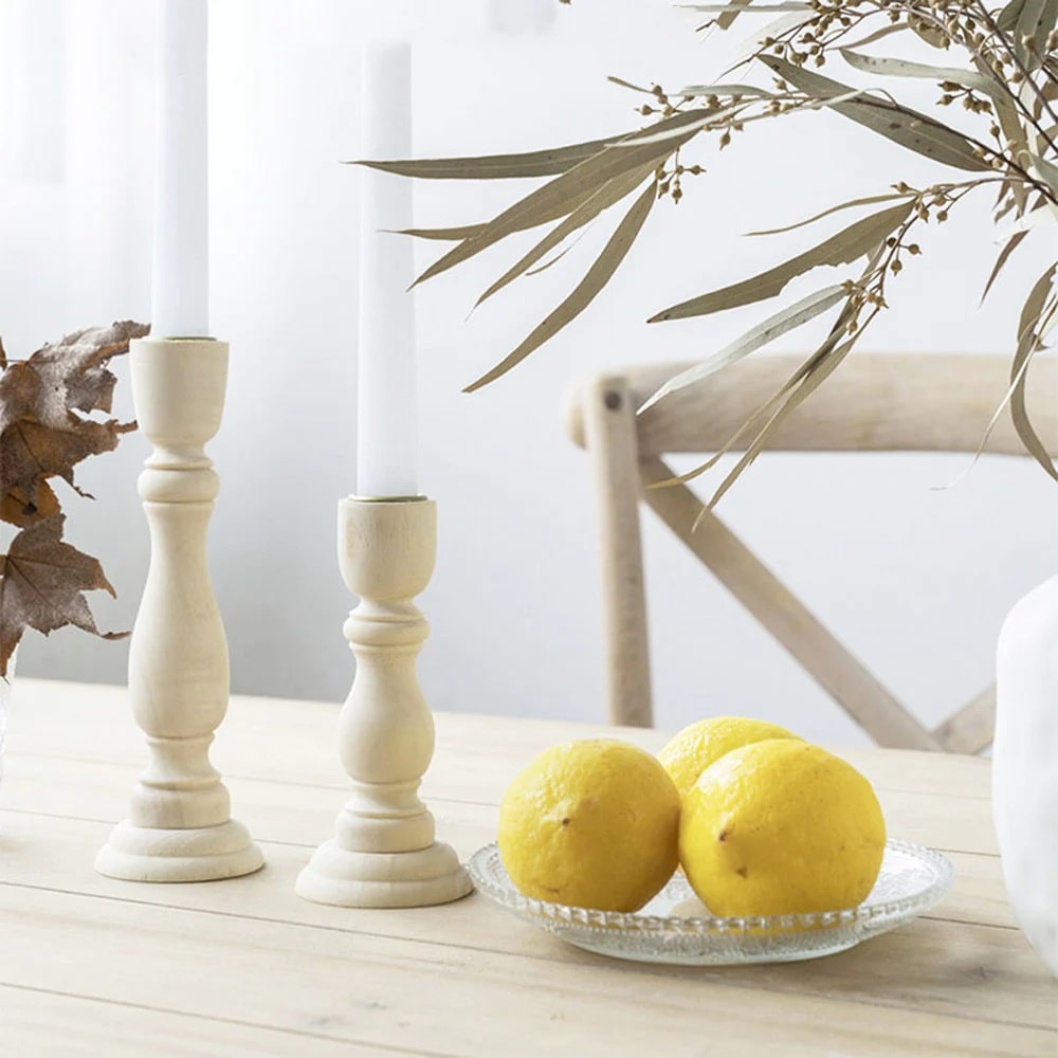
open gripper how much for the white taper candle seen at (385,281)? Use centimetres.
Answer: 1.8 cm
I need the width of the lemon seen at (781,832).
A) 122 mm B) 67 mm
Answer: B
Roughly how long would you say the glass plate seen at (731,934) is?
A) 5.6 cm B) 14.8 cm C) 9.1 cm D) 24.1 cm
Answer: B
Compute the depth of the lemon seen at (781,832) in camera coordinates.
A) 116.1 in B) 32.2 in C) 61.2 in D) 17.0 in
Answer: B
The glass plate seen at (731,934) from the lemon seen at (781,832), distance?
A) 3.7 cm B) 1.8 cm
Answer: A
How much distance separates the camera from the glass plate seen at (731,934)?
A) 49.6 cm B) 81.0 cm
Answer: B
